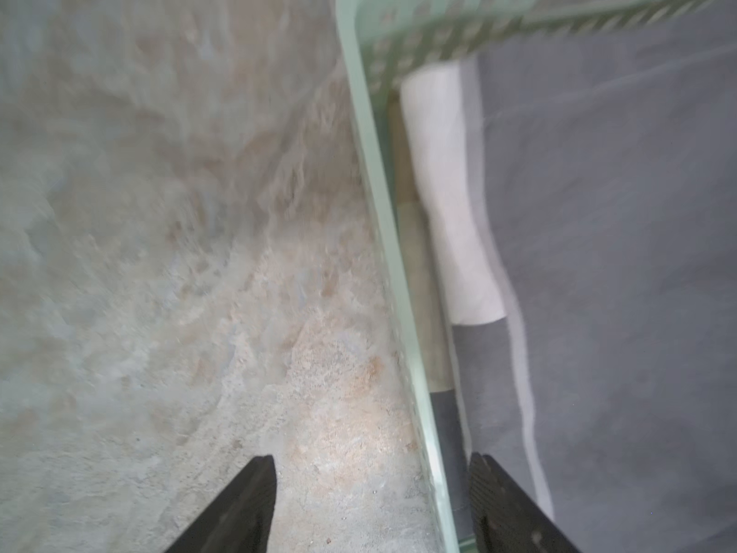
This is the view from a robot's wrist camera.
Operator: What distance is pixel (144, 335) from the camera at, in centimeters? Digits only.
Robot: 19.4
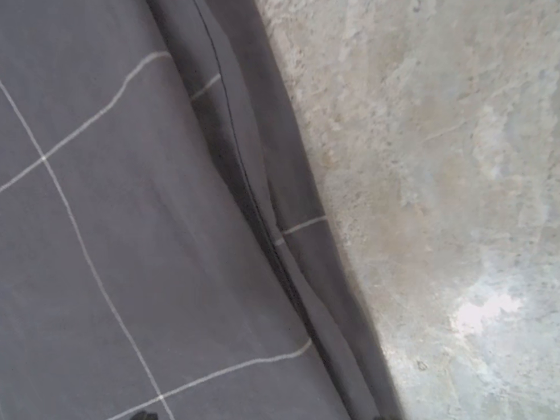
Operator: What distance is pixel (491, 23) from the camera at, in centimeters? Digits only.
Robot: 11.9
